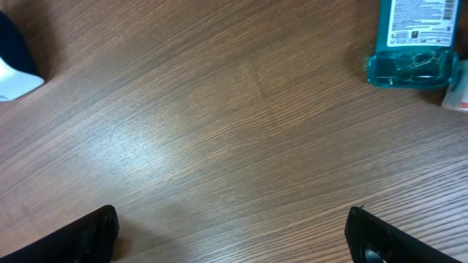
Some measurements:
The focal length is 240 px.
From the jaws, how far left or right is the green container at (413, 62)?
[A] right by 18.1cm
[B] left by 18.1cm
A
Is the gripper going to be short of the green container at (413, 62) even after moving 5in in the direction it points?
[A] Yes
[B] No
A
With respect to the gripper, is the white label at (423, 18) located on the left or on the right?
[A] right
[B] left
A
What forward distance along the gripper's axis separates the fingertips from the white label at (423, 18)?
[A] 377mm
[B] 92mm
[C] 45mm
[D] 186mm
D
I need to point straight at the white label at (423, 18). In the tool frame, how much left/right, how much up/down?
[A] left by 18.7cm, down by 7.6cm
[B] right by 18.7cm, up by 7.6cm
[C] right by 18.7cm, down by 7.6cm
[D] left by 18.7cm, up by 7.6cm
B
